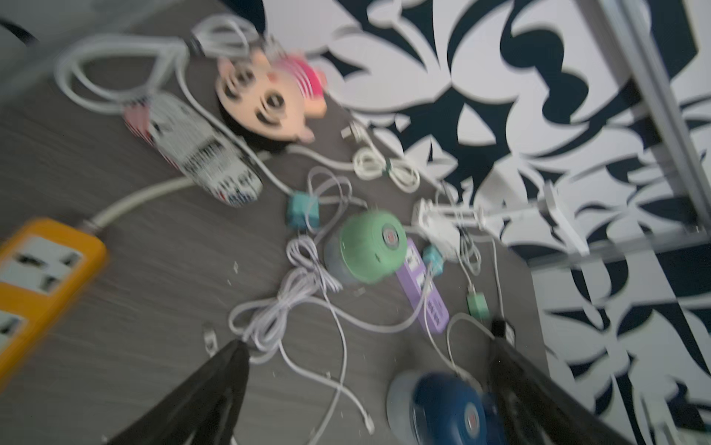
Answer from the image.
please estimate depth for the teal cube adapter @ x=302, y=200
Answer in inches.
14.3 in
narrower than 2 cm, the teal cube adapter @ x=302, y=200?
no
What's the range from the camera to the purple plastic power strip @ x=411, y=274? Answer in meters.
0.443 m
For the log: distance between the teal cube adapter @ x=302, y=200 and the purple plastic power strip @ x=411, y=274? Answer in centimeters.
22.7 cm
